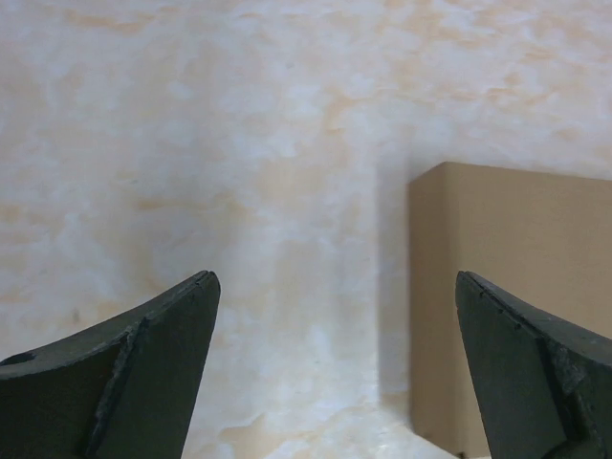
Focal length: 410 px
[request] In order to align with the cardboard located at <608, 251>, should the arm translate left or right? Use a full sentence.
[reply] The lateral correction needed for the cardboard is to the right.
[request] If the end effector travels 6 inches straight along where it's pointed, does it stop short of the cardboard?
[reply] No.
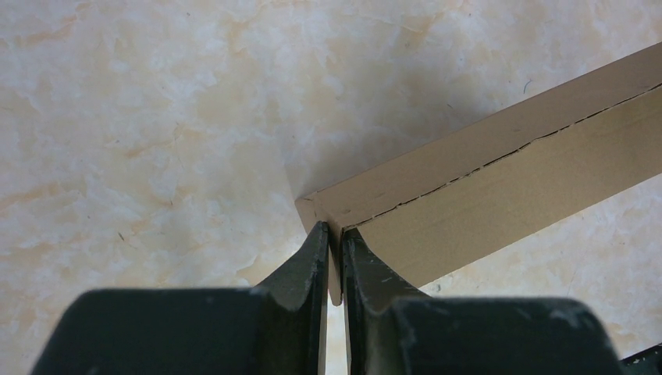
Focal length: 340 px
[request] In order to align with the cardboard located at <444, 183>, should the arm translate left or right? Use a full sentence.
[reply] The lateral correction needed for the cardboard located at <444, 183> is to the right.
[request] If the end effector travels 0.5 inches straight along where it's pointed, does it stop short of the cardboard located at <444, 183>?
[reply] Yes.
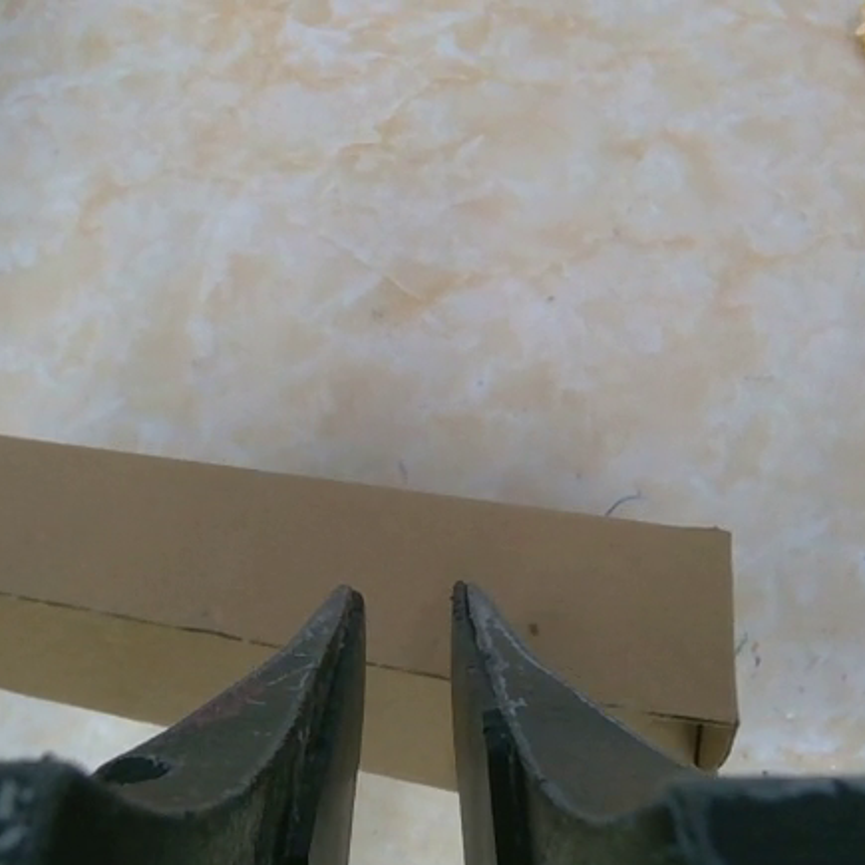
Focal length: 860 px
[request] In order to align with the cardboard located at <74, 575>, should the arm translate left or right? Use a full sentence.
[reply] The lateral correction needed for the cardboard is to the left.
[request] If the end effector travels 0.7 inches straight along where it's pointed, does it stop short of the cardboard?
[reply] Yes.
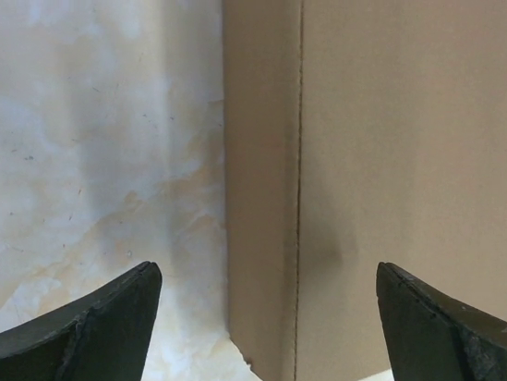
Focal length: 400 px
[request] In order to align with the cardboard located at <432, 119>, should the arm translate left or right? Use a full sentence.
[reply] The lateral correction needed for the cardboard is to the right.
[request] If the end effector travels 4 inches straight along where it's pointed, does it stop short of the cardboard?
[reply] No.
